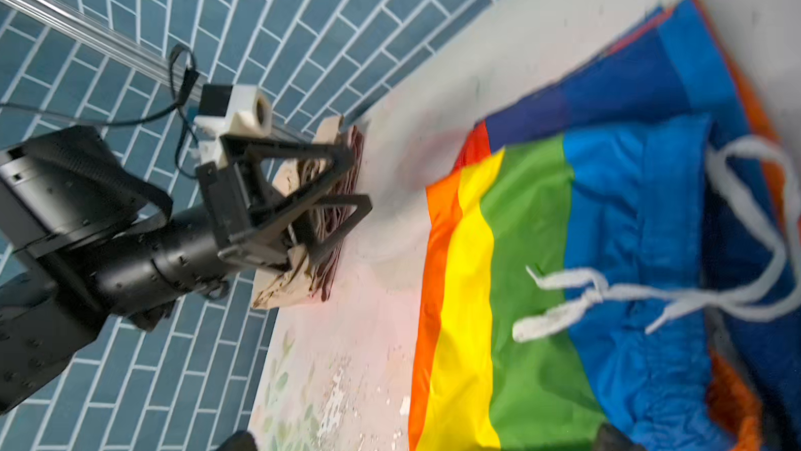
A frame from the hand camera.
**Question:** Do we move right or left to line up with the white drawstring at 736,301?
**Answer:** Right

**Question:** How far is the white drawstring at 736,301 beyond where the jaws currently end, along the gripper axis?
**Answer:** 5.8 cm

